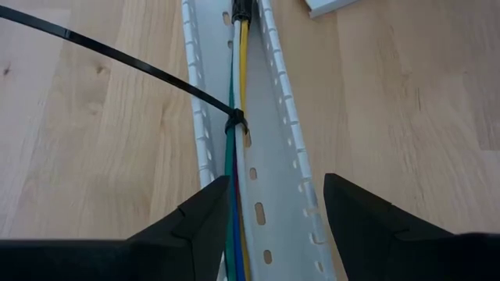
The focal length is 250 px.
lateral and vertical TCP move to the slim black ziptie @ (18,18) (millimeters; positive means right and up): [-97, 67]
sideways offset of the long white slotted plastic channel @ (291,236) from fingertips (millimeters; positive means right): 12
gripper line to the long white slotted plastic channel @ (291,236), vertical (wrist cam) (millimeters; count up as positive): -45
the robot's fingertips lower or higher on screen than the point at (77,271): higher
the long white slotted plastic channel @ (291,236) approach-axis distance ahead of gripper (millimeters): 21
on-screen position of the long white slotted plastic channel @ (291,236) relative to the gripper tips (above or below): below
